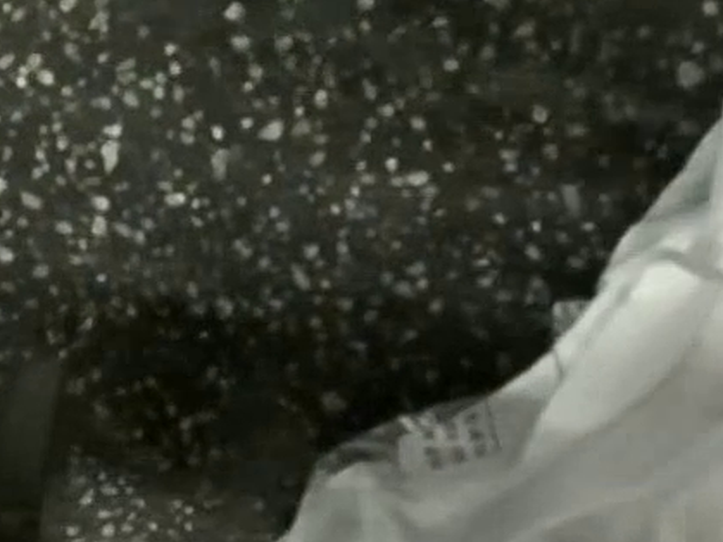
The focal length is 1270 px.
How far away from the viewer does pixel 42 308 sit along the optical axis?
0.183m

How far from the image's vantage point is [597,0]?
0.549 ft

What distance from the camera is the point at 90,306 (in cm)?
18.3

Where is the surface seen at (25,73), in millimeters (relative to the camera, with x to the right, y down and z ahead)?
(-46, -27, 166)

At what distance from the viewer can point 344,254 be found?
18.2cm

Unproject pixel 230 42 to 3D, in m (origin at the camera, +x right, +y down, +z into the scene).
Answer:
(-0.017, -0.030, 0.166)

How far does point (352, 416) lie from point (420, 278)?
0.99 inches

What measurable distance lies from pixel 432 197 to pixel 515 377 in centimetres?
3.2

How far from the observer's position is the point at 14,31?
0.164m

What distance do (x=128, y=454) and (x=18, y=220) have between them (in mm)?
43

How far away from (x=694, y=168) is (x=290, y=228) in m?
0.054

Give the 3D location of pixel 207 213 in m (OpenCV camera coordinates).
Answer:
(-0.022, -0.008, 0.178)

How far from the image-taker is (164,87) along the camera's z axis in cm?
16.9

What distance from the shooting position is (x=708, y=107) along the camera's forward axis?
17.5 centimetres

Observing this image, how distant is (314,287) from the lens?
0.184m

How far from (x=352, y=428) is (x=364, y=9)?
65mm

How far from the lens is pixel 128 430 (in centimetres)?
19.4
